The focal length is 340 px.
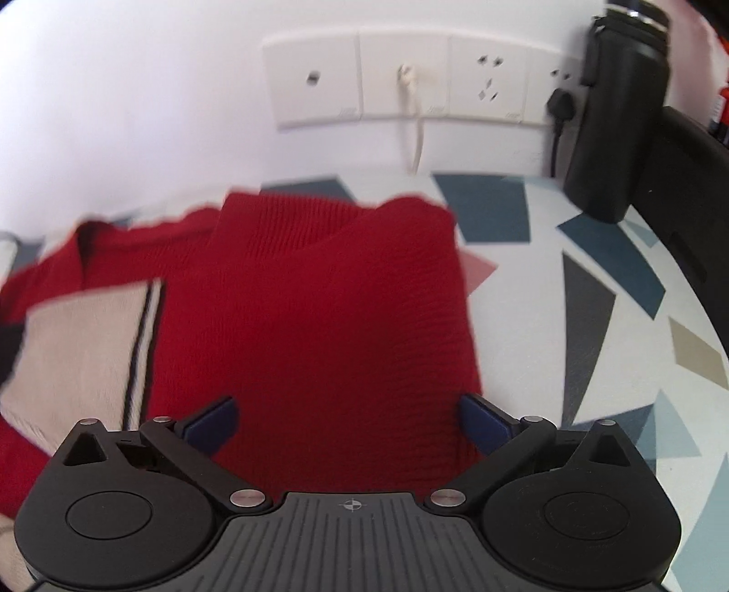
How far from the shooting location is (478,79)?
10.00 inches

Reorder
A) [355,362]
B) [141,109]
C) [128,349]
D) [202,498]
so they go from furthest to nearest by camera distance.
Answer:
[141,109] > [128,349] > [355,362] > [202,498]

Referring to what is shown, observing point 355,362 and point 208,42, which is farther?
point 208,42

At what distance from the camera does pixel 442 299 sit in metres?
0.183

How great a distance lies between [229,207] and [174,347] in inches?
5.63

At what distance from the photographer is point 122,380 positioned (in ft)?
0.626

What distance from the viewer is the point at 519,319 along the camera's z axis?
0.690 ft

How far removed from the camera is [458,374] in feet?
0.523

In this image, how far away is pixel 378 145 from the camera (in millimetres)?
319

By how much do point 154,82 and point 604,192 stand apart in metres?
0.464

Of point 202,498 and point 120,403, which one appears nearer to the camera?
point 202,498

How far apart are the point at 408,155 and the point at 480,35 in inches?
6.13

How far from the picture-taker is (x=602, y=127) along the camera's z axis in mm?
215

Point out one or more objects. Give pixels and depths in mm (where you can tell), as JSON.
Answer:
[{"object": "sweater", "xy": [328, 318], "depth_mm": 192}, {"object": "worktop", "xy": [592, 327], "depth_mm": 200}, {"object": "bottle", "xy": [619, 114]}]

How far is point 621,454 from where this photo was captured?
0.061 m

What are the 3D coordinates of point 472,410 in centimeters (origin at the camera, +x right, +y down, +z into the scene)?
(4.7, 3.6, 11.8)

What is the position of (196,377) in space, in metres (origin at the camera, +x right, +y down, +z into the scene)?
(-0.086, 0.036, 0.183)

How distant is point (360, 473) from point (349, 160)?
299mm
